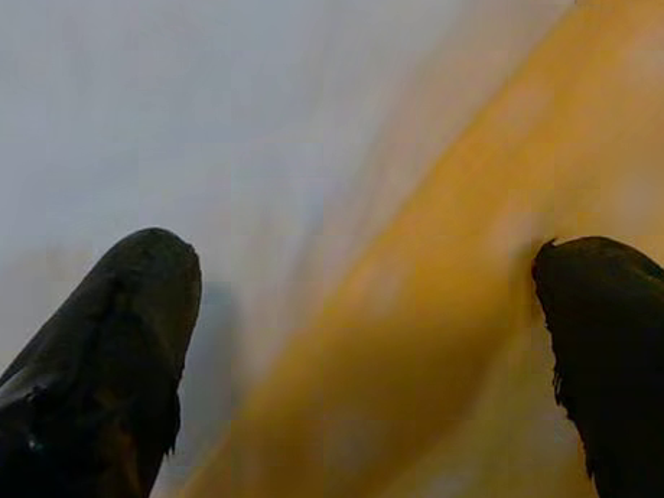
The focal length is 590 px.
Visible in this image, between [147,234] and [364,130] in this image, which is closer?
[147,234]

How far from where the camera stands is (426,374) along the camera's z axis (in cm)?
10.4

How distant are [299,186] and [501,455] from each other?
0.068 metres

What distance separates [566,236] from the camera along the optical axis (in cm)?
11.0

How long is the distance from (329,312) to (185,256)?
0.028 m

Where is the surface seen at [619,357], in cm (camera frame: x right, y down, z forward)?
(3.8, 1.4, 7.9)

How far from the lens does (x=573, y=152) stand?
0.360 feet

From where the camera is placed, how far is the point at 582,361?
89 mm

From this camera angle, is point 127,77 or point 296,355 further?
point 127,77

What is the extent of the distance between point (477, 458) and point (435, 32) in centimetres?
9.0

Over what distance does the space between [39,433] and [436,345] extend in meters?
0.066

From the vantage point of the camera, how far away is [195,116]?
5.34 inches

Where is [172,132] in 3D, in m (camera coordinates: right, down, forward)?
(-0.038, -0.028, 0.136)

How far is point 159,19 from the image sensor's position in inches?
5.39

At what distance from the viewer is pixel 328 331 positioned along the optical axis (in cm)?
10.6

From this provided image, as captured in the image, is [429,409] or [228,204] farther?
[228,204]

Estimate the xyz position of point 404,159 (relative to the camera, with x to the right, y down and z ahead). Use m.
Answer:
(0.016, -0.020, 0.128)

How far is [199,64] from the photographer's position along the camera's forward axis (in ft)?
0.444

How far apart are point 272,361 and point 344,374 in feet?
0.051

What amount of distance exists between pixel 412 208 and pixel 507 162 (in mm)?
20

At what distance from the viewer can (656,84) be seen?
0.113 metres
